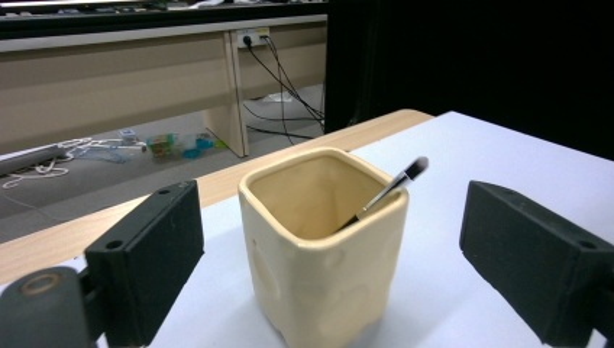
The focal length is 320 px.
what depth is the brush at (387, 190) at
Approx. 18.4 cm.
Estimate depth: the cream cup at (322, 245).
Approx. 14.6 cm.
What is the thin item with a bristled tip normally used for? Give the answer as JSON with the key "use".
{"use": "applying paint or makeup"}
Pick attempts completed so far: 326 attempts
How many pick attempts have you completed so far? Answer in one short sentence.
I have completed 326 pick attempts so far.
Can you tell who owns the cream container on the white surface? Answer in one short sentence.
I can't tell from the photo who owns it.
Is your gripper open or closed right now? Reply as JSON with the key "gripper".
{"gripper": "open"}
